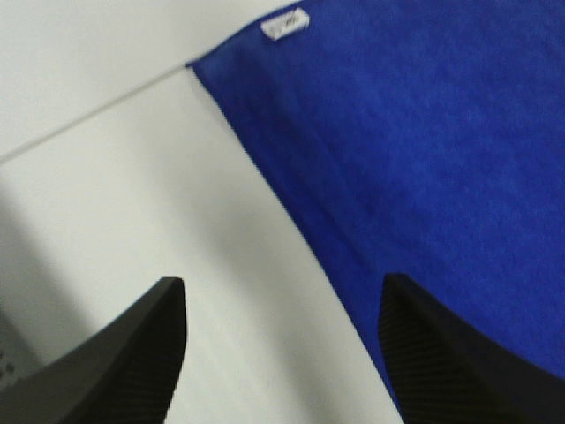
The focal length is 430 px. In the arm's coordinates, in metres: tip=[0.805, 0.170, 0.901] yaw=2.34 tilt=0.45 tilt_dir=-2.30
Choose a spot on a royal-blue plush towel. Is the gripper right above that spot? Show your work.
Royal-blue plush towel: at (401, 123)
Going straight down, the gripper lands at: (283, 262)
Gap right in the picture ~ 0.080 m
Gap up in the picture ~ 0.097 m
Picture right, in the arm's axes = (cos(yaw), sin(yaw)) = (cos(2.34), sin(2.34)) = (-0.696, 0.718)
Picture up, in the arm's axes = (-sin(yaw), cos(yaw)) = (-0.718, -0.696)
Move = gap right * picture right + gap up * picture up = 0.080 * (-0.696, 0.718) + 0.097 * (-0.718, -0.696) = (-0.125, -0.010) m
New position = tip + move = (0.805, 0.170) + (-0.125, -0.010) = (0.680, 0.160) m
Length of the move = sqrt((-0.125)**2 + (-0.010)**2) = 0.125 m
Lined up (within 0.02 m)? 0.125 >= 0.02, so no
